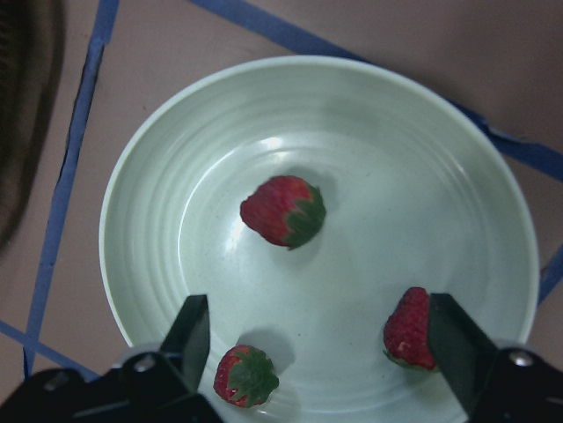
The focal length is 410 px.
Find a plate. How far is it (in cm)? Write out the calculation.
Location: (131, 195)
Endpoints: (99, 239), (536, 239)
Size in the image = 536 - 99 = 437 px
Actual size: about 19.0 cm
Depth = focal length * actual size / size in the image = 410 * 19.0 / 437 = 17.8 cm
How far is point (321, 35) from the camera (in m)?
0.172
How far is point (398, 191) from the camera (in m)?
0.180
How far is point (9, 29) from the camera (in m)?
0.199
